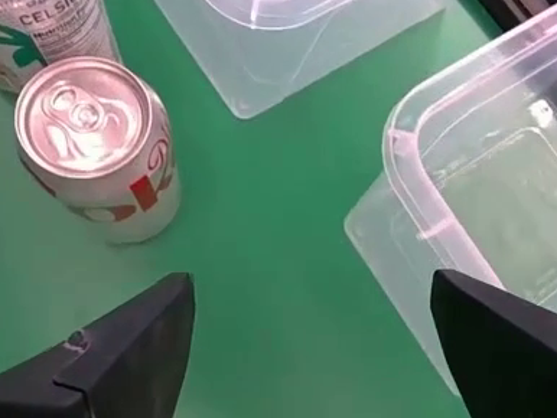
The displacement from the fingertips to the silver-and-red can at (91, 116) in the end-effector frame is 0.09 metres to the left, 0.03 metres up and 0.10 metres forward.
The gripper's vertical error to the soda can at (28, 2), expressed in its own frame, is 0.07 metres up.
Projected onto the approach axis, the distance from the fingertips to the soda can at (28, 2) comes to 0.10 metres.
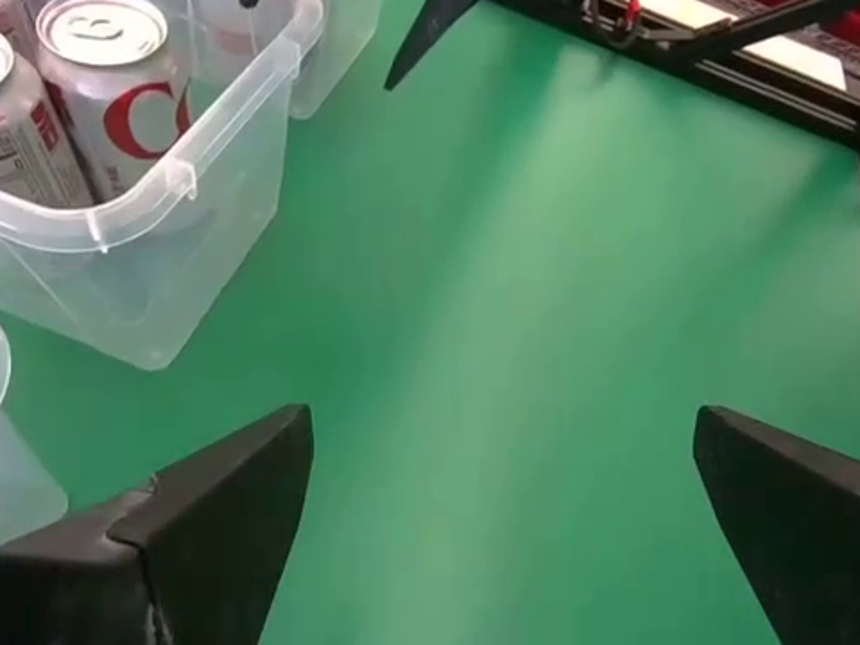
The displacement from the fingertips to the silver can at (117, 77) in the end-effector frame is 0.16 metres to the left, 0.07 metres up and 0.18 metres forward.
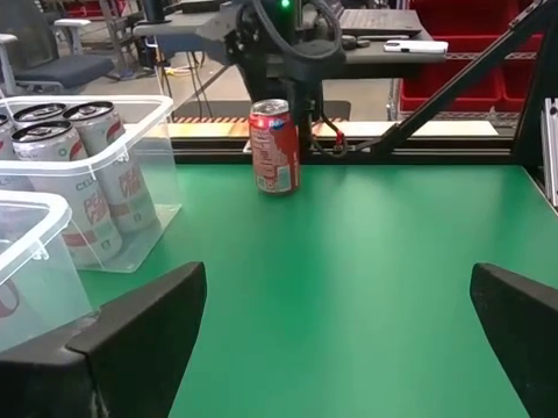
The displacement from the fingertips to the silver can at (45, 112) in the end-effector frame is 0.30 metres to the left, 0.02 metres up and 0.33 metres forward.
